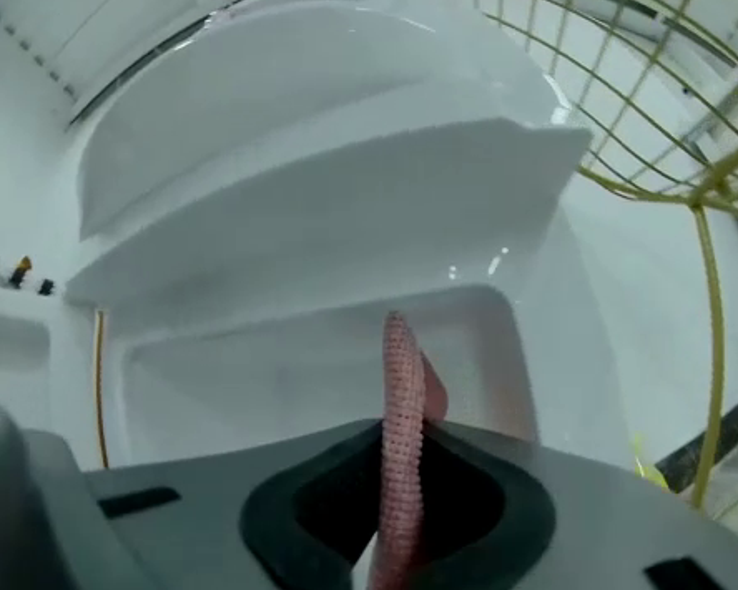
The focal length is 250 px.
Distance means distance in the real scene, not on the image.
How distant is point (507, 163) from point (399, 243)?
4.8 centimetres

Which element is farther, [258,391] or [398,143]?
[258,391]

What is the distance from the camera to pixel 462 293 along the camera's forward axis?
92mm

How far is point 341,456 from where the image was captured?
0.236ft

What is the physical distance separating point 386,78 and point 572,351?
0.376 ft

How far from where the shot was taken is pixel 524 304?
0.082 m

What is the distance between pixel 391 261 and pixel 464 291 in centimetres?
3.1

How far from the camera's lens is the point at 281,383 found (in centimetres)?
27.1

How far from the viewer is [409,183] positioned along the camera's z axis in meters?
0.077

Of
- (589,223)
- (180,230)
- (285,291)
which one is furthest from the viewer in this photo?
(589,223)

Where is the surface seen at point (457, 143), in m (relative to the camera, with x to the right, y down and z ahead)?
(0.024, -0.044, 0.063)

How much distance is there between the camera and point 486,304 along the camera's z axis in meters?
0.090

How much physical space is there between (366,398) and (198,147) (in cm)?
23.9

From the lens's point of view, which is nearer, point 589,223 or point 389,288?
point 389,288

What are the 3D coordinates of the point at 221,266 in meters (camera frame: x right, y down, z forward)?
(-0.069, -0.013, 0.112)

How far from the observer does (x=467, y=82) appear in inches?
2.43

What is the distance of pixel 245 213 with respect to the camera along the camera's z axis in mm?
84

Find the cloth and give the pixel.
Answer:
[404,432]
